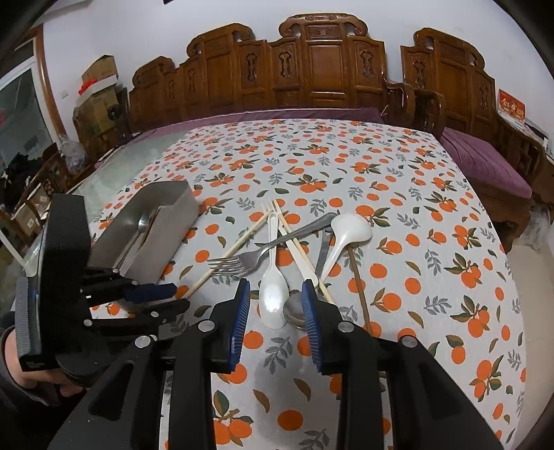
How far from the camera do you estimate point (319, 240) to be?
0.861 ft

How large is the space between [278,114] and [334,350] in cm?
119.3

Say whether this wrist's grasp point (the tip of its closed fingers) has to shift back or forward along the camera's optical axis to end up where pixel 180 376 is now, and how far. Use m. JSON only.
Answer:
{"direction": "back", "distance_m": 0.080}

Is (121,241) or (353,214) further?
(121,241)

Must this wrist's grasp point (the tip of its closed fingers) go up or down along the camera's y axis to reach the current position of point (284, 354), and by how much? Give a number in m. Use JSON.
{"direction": "down", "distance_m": 0.075}

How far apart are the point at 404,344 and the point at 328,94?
1301 mm

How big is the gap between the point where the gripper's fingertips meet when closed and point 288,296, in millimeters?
80

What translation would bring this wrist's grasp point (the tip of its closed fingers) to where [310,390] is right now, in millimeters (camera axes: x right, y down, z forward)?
(29, 99, 18)

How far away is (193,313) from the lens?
21.4 centimetres

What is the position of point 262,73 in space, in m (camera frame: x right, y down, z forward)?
(-0.079, -0.993, 1.053)

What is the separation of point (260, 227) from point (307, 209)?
0.238 feet

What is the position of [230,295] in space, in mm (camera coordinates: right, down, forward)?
(-50, 69, 225)

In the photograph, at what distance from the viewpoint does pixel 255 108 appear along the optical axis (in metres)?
1.189

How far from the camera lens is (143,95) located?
132.4cm

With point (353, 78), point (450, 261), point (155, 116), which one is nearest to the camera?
point (450, 261)

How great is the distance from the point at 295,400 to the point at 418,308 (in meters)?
0.153

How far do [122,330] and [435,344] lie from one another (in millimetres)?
279

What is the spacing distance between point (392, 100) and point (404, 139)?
463 mm

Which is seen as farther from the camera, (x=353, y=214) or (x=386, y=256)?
(x=353, y=214)

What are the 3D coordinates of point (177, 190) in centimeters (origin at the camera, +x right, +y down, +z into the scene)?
(-16.6, -7.3, 33.0)

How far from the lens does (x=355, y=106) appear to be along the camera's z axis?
100.3 centimetres

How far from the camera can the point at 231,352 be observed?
6.5cm

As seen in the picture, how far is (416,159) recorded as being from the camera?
381 millimetres

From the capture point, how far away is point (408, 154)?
0.396m

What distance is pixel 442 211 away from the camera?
26.5 cm

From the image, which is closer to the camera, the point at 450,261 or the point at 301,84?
the point at 450,261

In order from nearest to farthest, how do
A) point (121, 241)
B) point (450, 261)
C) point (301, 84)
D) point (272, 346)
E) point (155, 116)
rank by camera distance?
1. point (272, 346)
2. point (450, 261)
3. point (121, 241)
4. point (301, 84)
5. point (155, 116)
